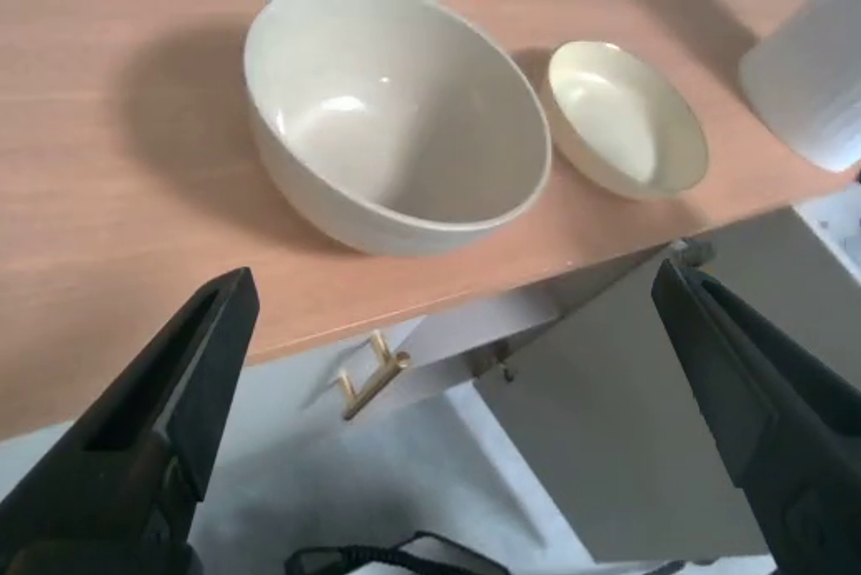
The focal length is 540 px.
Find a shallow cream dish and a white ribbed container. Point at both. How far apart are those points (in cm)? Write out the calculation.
Shallow cream dish: pixel (627, 119), depth: about 43.2 cm
White ribbed container: pixel (845, 75), depth: about 47.3 cm
Difference across the image: about 21.7 cm
Depth difference = 47.3 - 43.2 = 4.1 cm
Total distance = sqrt(difference across the image^2 + depth difference^2) = sqrt(21.7^2 + 4.1^2) = 22.1 cm
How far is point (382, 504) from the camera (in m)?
0.981
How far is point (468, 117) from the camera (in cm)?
29.3
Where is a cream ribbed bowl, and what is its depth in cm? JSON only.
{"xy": [387, 135], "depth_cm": 30.6}
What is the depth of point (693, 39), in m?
0.559
